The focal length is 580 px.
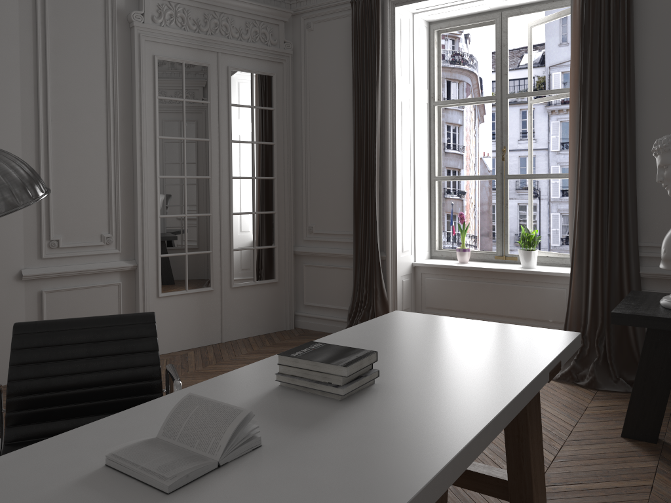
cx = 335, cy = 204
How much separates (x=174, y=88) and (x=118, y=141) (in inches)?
26.6

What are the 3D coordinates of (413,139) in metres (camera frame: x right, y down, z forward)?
(0.74, -0.62, 5.47)

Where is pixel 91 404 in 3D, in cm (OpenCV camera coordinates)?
(-86, 70, 203)

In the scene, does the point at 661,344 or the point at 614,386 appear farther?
the point at 614,386

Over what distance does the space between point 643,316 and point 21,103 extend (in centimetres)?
426

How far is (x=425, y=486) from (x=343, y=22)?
15.9 ft

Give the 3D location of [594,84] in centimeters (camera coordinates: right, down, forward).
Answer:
(184, -85, 413)

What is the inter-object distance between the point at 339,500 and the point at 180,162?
4.18m

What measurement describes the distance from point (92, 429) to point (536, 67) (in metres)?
7.64

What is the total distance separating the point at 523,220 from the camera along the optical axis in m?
8.04

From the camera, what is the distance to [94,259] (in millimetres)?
4587

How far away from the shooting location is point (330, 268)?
560 cm

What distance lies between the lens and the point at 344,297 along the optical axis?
18.1ft

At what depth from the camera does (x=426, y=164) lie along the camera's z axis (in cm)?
569

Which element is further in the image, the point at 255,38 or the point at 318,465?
the point at 255,38

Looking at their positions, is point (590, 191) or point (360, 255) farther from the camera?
point (360, 255)

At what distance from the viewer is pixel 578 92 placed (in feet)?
13.8

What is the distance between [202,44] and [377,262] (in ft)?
8.12

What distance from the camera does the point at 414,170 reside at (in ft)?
17.9

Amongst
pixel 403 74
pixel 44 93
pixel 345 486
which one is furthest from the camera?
pixel 403 74

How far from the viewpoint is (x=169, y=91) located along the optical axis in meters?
4.92

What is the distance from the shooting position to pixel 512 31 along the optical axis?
8058 millimetres

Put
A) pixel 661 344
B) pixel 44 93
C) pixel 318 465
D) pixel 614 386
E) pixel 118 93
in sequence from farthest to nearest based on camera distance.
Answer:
pixel 118 93, pixel 44 93, pixel 614 386, pixel 661 344, pixel 318 465
